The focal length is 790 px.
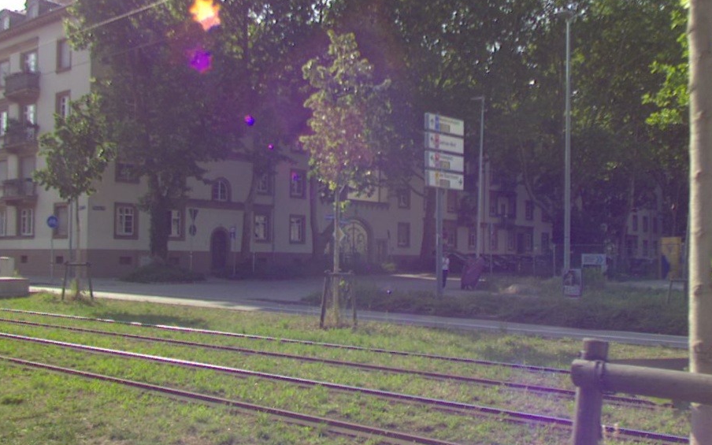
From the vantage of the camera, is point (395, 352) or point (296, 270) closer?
point (395, 352)

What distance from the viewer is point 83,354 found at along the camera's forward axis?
11.4 metres

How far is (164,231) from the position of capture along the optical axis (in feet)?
131

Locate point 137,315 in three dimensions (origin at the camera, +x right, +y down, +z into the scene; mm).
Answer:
(-5292, 2191, 18843)

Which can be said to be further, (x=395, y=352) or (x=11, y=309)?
(x=11, y=309)

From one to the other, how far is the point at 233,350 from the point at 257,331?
251 cm

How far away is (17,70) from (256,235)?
18650 mm

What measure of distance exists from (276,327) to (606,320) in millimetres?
8595

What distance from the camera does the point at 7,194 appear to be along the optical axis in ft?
161

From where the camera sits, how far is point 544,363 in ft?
36.0

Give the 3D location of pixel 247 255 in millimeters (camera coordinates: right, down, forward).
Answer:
(-6171, 1846, 44516)

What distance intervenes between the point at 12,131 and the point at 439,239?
98.4 ft

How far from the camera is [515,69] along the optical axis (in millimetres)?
50230

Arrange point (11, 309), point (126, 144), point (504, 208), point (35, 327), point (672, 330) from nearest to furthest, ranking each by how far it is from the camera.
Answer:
point (35, 327) → point (672, 330) → point (11, 309) → point (126, 144) → point (504, 208)

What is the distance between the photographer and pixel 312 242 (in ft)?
162

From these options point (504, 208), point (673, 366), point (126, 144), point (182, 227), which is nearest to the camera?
point (673, 366)

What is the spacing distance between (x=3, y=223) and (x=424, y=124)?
3605cm

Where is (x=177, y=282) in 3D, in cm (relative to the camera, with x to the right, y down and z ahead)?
(-885, 288, 3855)

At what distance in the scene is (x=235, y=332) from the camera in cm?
1485

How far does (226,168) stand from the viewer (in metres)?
50.8

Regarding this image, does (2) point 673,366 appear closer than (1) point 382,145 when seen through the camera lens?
Yes

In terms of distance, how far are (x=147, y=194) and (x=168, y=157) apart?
2.51 metres

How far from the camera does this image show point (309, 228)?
5664cm
